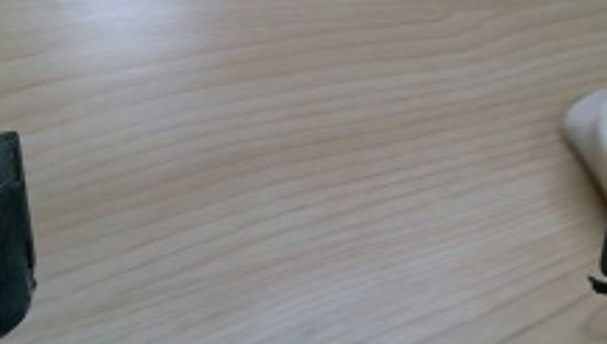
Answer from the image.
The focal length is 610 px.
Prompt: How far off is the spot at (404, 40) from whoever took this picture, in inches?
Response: 9.2 inches

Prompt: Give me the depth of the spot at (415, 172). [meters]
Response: 0.189 meters

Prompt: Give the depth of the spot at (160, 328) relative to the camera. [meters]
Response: 0.135 meters

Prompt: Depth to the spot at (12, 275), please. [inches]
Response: 3.3 inches

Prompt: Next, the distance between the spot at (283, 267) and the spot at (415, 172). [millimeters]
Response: 58 millimeters

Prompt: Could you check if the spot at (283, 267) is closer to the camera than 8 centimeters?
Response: No

